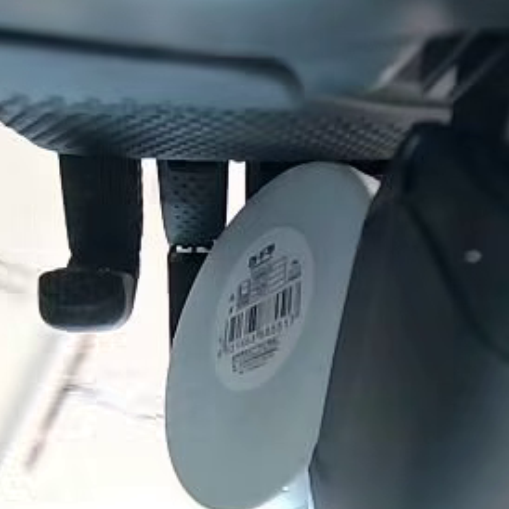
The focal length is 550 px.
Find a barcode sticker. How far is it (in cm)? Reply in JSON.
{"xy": [266, 292], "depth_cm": 9.6}
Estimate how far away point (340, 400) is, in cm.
6.4
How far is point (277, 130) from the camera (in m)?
0.09
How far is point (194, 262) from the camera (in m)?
0.15
